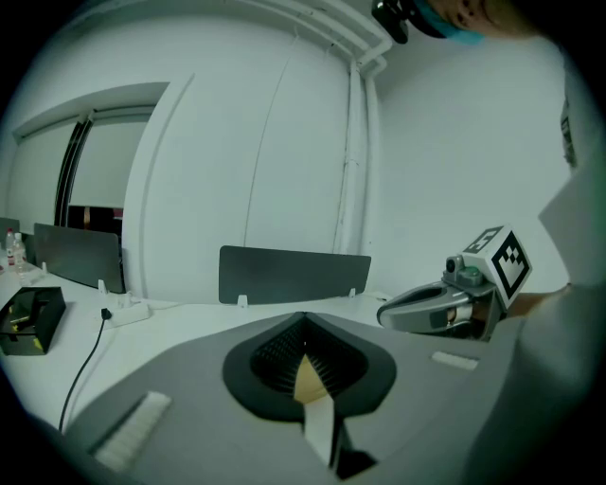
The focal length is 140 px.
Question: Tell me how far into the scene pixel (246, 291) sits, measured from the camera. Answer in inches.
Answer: Approximately 21 in

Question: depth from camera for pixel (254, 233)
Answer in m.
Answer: Approximately 0.64 m

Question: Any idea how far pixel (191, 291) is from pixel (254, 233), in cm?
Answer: Approximately 39 cm

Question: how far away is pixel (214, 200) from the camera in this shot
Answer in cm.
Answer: Approximately 54 cm

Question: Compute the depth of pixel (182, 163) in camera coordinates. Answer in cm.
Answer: Approximately 46 cm

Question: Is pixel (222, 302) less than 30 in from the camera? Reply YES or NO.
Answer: YES

